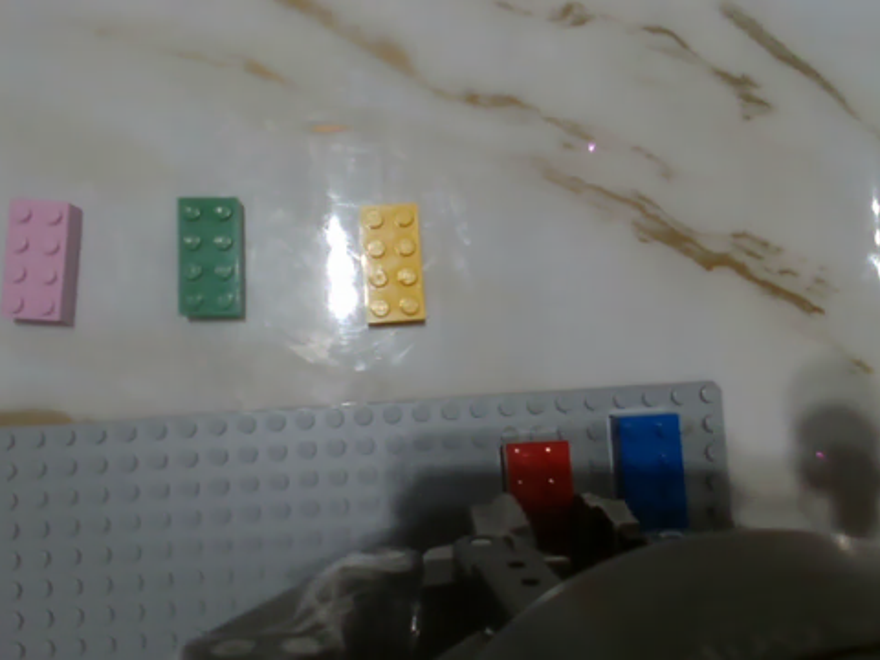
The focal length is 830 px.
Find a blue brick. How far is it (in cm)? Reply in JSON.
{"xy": [644, 433], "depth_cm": 22.1}
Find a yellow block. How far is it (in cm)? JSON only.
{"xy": [393, 255], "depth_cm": 22.6}
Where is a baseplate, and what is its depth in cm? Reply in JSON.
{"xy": [83, 539], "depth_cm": 22.1}
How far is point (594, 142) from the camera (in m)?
0.24
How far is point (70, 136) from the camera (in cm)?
23.1
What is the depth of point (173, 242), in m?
0.23
